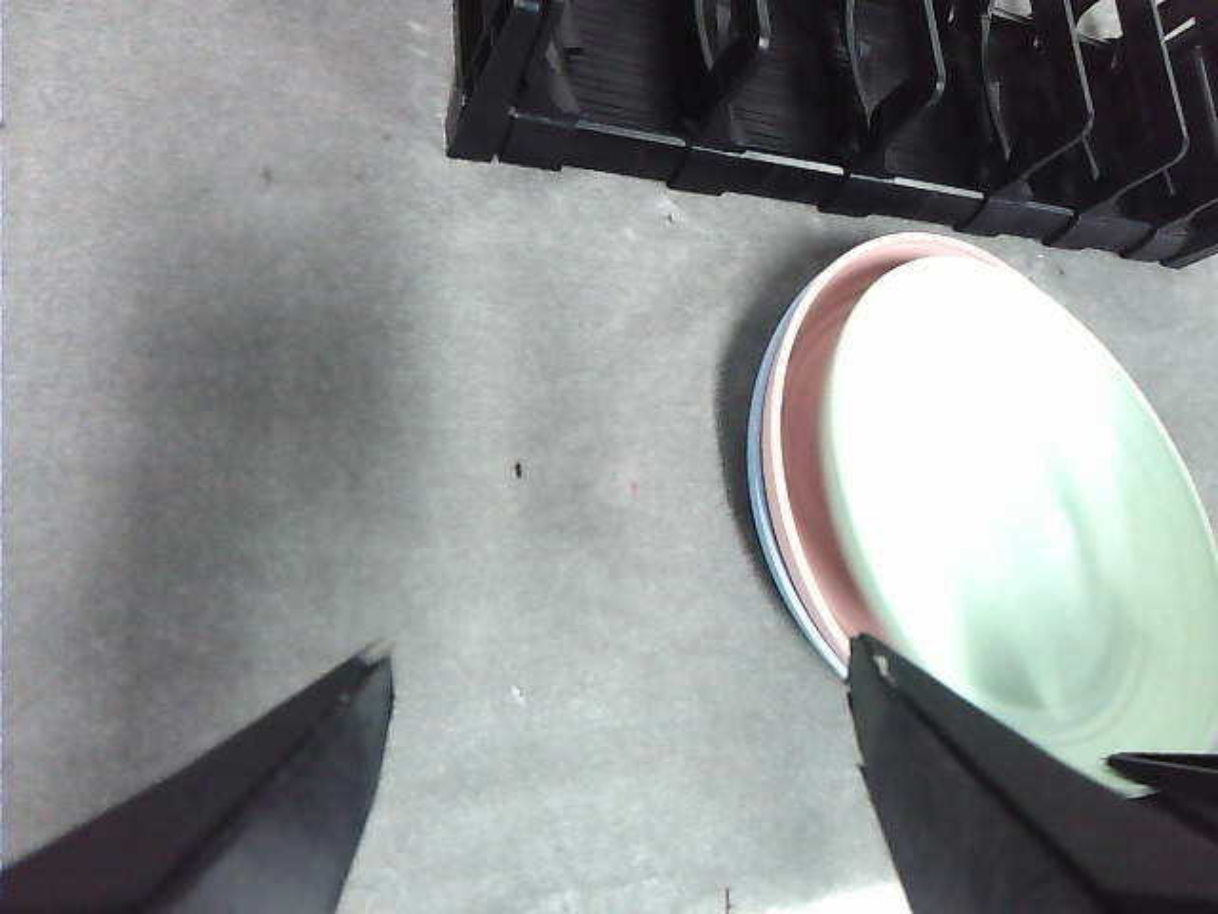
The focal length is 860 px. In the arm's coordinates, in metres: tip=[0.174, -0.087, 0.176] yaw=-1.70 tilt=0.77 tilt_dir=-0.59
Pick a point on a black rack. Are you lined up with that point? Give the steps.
Black rack: at (971, 115)
Spot straight below the gripper: (418, 708)
Gap right in the image ≈ 0.233 m
Gap up in the image ≈ 0.271 m
Image right, in the arm's axes = (cos(yaw), sin(yaw)) = (cos(-1.70), sin(-1.70)) = (-0.129, -0.992)
Image up, in the arm's axes = (-sin(yaw), cos(yaw)) = (0.992, -0.129)
Move = gap right * image right + gap up * image up = 0.233 * (-0.129, -0.992) + 0.271 * (0.992, -0.129) = (0.239, -0.266) m
New position = tip + move = (0.174, -0.087) + (0.239, -0.266) = (0.413, -0.353) m
Distance to move = sqrt(0.239^2 + (-0.266)^2) = 0.358 m
Lined up (within 0.02 m)? 0.358 >= 0.02, so no
